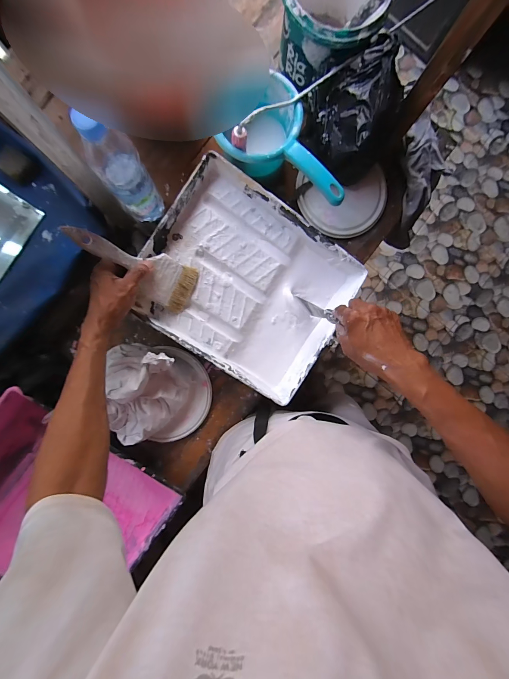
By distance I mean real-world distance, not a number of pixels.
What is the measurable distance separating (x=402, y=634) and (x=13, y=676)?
0.755 feet

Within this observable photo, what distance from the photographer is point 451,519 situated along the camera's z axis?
0.294 metres

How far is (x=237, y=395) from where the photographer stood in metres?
0.581

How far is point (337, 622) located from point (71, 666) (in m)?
0.154

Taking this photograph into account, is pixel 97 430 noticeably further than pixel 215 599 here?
Yes

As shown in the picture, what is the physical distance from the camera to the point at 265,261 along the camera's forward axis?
531mm

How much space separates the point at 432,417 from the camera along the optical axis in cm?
31.8

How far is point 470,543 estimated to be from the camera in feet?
0.885

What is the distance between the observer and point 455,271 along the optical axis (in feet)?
4.534

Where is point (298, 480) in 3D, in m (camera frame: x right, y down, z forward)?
(0.045, 0.147, 0.300)

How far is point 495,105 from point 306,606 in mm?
2108

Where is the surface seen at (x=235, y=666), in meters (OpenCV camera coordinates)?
(-0.011, 0.192, 0.169)

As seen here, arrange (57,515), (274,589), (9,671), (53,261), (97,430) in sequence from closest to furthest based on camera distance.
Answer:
(9,671) < (274,589) < (57,515) < (97,430) < (53,261)

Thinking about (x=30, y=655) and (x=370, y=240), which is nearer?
(x=30, y=655)

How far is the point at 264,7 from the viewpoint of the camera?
57.6 cm

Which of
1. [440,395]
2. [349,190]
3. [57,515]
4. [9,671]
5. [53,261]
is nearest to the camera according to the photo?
[9,671]

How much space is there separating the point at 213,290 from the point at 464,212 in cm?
149.1

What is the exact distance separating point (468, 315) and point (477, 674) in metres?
1.549

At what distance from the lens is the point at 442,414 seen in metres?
0.316

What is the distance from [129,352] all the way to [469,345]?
1567 mm

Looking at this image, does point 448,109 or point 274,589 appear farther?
point 448,109

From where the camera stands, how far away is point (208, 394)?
0.569 metres

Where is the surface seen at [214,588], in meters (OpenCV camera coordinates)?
(-0.029, 0.178, 0.206)
